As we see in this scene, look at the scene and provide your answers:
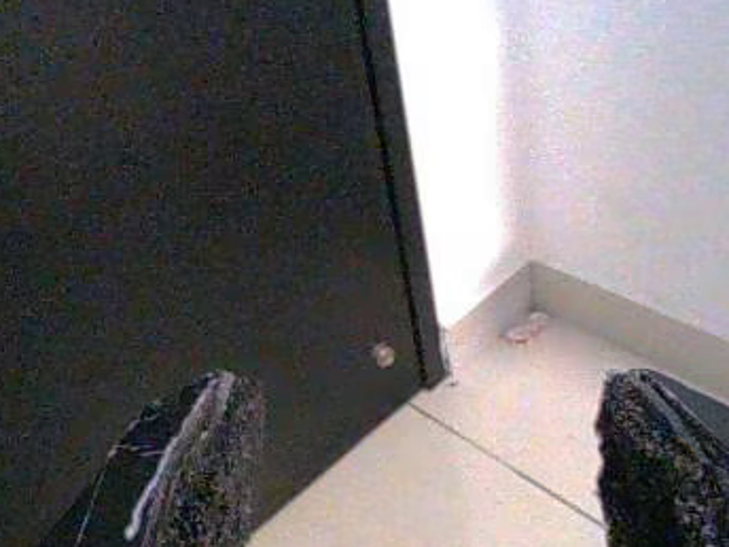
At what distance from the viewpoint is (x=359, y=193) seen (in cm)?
97.1

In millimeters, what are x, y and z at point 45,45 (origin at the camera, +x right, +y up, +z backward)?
(-254, 183, -676)

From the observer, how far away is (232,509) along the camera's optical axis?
0.10m

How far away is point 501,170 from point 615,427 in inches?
41.54

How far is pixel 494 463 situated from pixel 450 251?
0.917ft

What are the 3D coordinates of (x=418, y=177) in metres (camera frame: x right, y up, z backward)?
(0.064, 0.119, -1.047)

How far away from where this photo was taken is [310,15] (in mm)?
842

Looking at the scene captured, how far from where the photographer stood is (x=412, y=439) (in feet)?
3.78

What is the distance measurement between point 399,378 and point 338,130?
1.261ft

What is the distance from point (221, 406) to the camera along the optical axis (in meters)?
0.10

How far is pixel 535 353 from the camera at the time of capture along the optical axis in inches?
48.68

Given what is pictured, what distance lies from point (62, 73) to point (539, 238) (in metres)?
0.72

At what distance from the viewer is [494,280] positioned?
122.2cm

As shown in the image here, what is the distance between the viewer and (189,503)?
0.279 feet

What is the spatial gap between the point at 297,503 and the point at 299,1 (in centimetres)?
62.1

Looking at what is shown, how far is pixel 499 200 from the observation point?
3.796 feet

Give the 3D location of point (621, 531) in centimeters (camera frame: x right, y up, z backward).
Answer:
(2.9, -2.9, -9.8)
